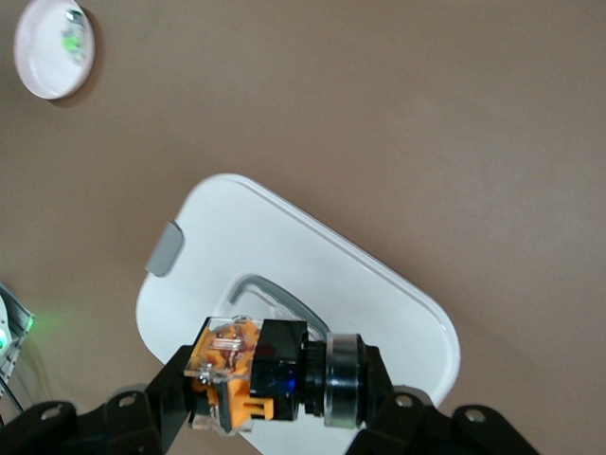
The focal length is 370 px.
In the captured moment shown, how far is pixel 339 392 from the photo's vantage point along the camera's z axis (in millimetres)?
128

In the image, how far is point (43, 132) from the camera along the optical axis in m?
0.701

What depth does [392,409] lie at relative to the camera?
108mm

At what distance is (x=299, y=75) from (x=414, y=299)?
14.03 inches

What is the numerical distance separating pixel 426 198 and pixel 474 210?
2.34 inches

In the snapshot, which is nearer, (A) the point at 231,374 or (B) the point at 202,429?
(A) the point at 231,374

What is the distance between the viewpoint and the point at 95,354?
67.5 centimetres

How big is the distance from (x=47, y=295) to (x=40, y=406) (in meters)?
0.750

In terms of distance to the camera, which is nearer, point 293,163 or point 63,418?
point 63,418

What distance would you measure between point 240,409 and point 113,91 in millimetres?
673

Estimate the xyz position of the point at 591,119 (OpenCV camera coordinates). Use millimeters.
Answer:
(321, -122, 408)

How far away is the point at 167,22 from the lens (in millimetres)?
594

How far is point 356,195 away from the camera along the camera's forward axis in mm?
499

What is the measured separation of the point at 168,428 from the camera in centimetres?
12.1

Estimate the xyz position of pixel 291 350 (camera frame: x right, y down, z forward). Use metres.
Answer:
(-0.005, 0.045, 0.135)

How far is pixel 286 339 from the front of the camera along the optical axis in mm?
141

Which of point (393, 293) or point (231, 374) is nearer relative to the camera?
point (231, 374)

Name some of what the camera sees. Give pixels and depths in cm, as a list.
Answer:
- box (322, 256): 35.6 cm
- switch (254, 372): 12.8 cm
